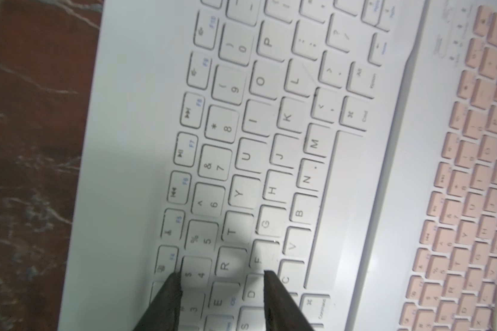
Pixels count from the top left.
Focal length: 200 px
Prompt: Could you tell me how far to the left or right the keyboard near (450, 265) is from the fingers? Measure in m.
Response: 0.13 metres right

